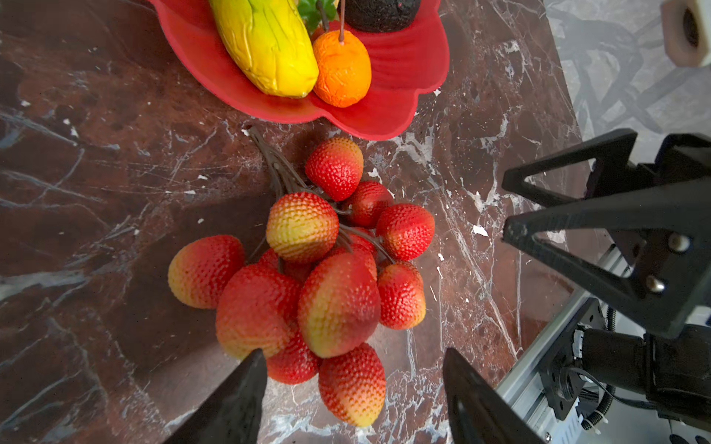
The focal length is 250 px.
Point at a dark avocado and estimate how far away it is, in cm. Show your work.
Pixel: (371, 16)
Opposite edges: (345, 16), (415, 16)
Apparent size = 415 - 345 = 70 px
True size ≈ 6.0 cm
Depth = focal length · true size / apparent size = 250 · 6.0 / 70 = 21.4 cm
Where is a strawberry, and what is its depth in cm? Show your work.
Pixel: (334, 164)
Opposite edges: (316, 147), (358, 183)
Apparent size = √((358 - 316)² + (183 - 147)²) = 55 px
True size ≈ 3.6 cm
Depth = focal length · true size / apparent size = 250 · 3.6 / 55 = 16.4 cm
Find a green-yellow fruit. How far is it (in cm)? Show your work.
Pixel: (260, 26)
Opposite edges: (232, 58), (305, 28)
Apparent size = √((305 - 232)² + (58 - 28)²) = 79 px
True size ≈ 4.8 cm
Depth = focal length · true size / apparent size = 250 · 4.8 / 79 = 15.2 cm
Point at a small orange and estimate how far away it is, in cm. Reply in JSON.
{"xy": [341, 87], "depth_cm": 18.0}
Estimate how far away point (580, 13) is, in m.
0.496
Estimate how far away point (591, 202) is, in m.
0.123
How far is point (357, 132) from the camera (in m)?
0.159
